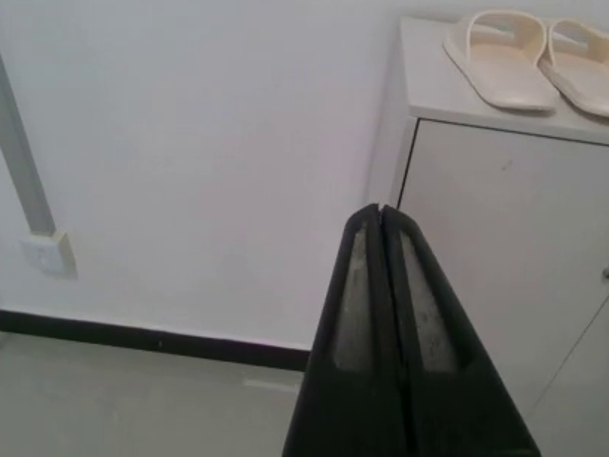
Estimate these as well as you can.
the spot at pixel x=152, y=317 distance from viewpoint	87.1 centimeters.
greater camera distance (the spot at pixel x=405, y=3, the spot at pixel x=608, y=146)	The spot at pixel x=405, y=3.
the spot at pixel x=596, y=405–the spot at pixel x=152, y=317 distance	69.5 centimeters.
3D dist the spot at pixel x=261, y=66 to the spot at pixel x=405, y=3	18.0 centimeters.
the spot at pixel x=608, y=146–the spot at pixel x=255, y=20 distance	39.4 centimeters.
